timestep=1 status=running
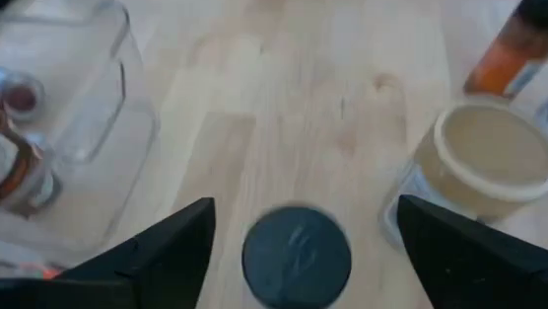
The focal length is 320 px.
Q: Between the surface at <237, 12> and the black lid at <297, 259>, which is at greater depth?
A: The surface at <237, 12>.
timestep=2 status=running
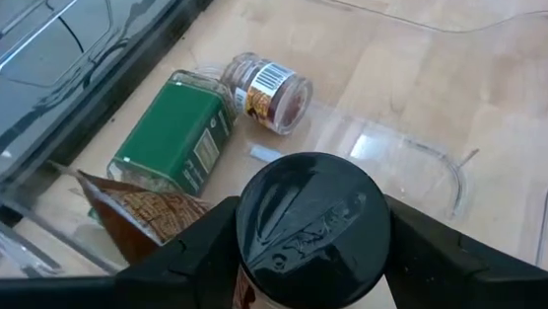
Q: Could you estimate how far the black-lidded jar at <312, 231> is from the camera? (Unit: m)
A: Around 0.080 m.
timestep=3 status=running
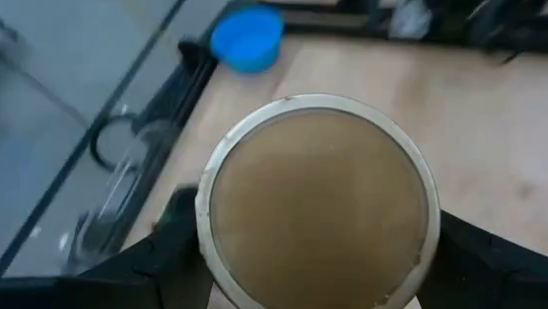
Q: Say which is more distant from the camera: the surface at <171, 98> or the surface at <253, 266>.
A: The surface at <171, 98>.
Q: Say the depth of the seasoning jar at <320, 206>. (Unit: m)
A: Around 0.079 m.
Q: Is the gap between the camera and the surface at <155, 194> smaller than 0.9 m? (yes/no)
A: Yes.
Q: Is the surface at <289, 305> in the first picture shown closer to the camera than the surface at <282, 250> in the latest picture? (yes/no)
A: No.
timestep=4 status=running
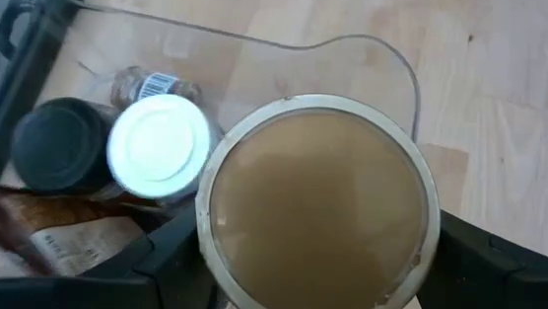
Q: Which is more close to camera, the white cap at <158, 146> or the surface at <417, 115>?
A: The white cap at <158, 146>.
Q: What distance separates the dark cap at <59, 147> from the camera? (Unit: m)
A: Around 0.141 m.
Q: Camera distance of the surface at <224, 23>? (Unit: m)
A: Around 0.269 m.
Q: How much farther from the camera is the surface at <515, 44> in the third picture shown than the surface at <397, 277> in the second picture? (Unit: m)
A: 0.361 m.
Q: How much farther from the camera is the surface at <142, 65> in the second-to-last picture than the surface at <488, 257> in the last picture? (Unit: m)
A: 1.854 m.
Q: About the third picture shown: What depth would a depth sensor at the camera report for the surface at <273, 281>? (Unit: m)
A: Around 0.074 m.
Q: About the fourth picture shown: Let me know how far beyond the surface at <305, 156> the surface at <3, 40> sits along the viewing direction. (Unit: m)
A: Around 0.185 m.
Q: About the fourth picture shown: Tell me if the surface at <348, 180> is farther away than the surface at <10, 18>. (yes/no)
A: No.
